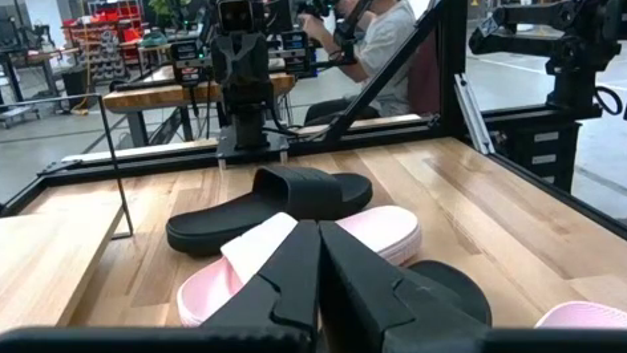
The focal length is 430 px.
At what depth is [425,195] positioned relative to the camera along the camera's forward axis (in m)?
0.59

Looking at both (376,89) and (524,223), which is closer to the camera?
(524,223)

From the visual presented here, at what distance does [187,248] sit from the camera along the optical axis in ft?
1.54

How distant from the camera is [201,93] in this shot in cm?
175.6

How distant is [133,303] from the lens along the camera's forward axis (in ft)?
1.34

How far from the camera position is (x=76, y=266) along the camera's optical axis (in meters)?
0.39

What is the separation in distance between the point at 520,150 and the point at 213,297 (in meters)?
0.69

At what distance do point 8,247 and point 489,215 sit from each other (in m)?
0.54

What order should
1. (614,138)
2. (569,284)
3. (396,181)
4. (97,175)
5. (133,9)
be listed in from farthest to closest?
(133,9), (614,138), (97,175), (396,181), (569,284)

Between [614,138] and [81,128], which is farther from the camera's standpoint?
[81,128]

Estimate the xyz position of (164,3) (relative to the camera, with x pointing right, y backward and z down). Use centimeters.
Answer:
(-82.2, -228.3, -95.1)

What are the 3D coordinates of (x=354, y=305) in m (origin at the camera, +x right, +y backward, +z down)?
(0.007, -0.073, 0.022)

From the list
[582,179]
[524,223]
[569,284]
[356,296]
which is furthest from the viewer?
[582,179]

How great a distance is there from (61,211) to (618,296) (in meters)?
0.58

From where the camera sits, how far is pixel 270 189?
0.55 m

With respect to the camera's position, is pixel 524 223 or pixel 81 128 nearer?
pixel 524 223

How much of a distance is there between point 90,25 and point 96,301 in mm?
4990

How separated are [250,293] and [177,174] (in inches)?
28.32

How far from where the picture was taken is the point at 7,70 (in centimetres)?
447.0

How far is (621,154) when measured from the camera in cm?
313.2

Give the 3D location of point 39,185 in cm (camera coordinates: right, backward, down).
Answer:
(-47.8, -71.5, 1.5)

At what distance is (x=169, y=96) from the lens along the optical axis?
1746 mm

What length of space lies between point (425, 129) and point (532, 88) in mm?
3832
